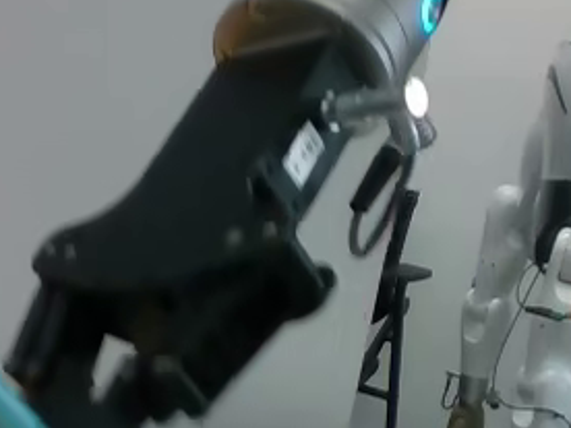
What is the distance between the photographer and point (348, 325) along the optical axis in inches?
34.81

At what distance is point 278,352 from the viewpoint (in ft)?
2.921

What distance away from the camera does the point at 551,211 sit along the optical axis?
2.084 metres

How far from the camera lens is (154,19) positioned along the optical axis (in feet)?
2.833

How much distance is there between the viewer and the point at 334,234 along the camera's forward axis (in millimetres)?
876

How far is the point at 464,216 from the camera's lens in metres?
2.808

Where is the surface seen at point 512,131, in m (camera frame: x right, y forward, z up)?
(0.479, 2.767, 0.173)

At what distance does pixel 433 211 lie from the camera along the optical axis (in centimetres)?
282.1

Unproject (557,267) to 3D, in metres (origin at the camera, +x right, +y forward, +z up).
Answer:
(0.409, 1.947, -0.083)

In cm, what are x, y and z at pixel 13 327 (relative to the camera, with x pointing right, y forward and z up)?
(-19.7, 89.9, -8.2)

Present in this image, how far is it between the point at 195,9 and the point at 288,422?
296 millimetres

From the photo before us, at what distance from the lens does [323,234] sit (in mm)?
876

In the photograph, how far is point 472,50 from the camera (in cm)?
275.5
